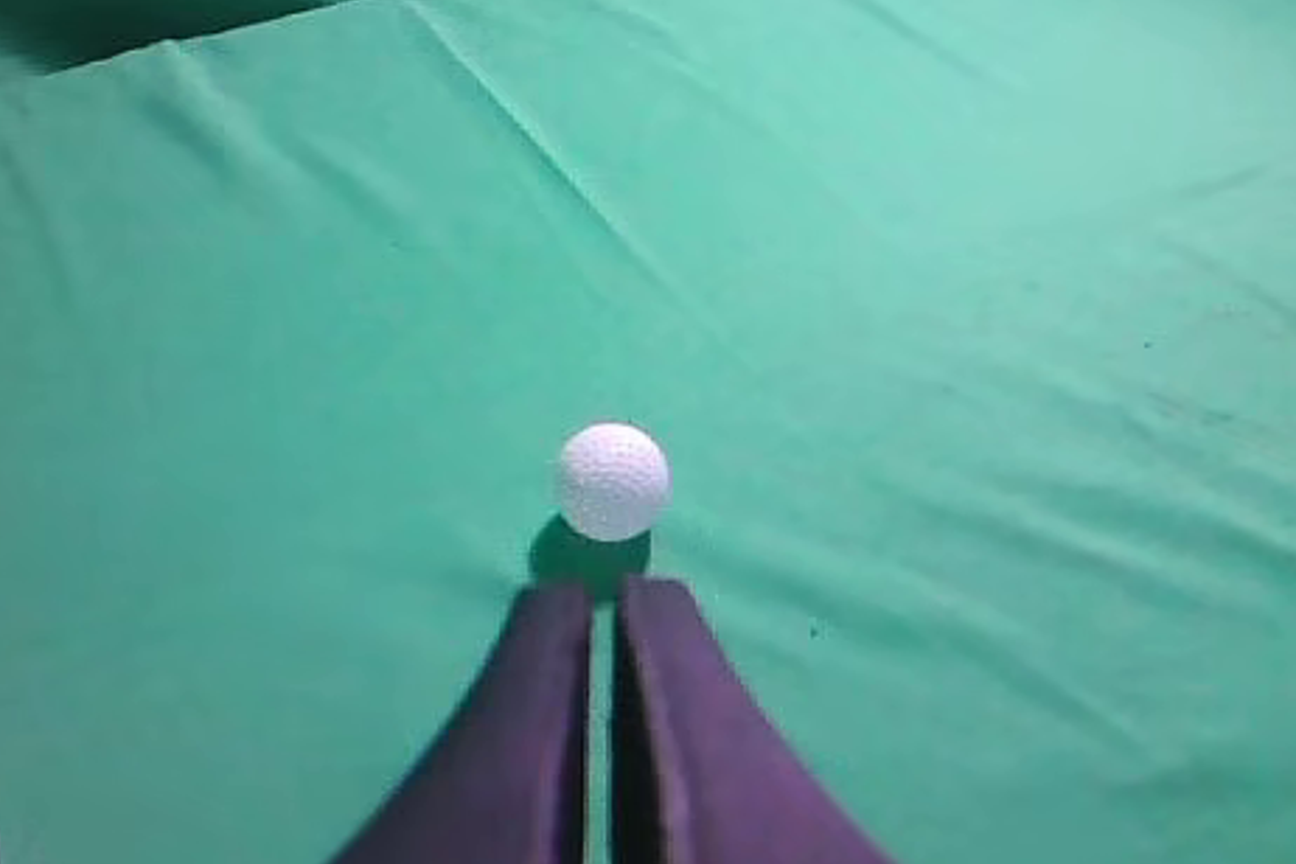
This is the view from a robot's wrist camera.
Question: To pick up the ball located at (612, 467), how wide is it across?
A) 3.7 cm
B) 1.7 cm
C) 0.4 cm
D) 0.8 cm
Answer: A) 3.7 cm

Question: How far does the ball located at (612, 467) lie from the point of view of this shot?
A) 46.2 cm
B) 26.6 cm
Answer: A) 46.2 cm

